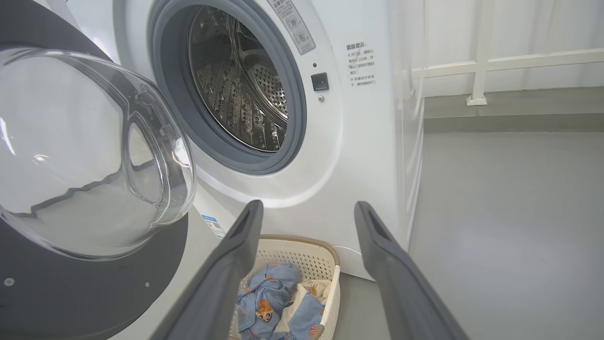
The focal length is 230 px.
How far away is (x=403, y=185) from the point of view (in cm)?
38.9

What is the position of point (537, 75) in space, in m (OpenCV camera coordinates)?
(0.999, -0.482, 0.924)

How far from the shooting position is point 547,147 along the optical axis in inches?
29.51

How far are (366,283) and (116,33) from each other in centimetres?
73.0

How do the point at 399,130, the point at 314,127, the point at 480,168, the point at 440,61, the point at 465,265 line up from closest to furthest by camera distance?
the point at 399,130 → the point at 314,127 → the point at 465,265 → the point at 480,168 → the point at 440,61

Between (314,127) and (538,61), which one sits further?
(538,61)

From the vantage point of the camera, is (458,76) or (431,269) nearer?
(431,269)

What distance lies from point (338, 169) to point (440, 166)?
634 mm

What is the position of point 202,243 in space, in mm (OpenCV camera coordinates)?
(-354, 197, 827)

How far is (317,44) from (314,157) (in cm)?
17.1

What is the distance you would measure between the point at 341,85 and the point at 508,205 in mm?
640

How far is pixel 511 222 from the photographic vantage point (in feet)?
1.892

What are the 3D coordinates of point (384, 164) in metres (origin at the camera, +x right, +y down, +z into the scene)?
(0.117, -0.035, 0.326)

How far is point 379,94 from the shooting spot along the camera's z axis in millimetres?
273

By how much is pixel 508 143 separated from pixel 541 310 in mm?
646

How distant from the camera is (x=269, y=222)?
559 mm

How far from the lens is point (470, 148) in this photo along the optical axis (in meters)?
0.863

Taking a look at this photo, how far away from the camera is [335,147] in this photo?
0.356m

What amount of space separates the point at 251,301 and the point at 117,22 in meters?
0.597

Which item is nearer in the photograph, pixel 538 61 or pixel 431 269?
pixel 431 269

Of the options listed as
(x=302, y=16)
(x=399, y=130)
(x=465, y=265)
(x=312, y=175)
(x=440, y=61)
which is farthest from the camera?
(x=440, y=61)

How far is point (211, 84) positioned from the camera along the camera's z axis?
26.56 inches
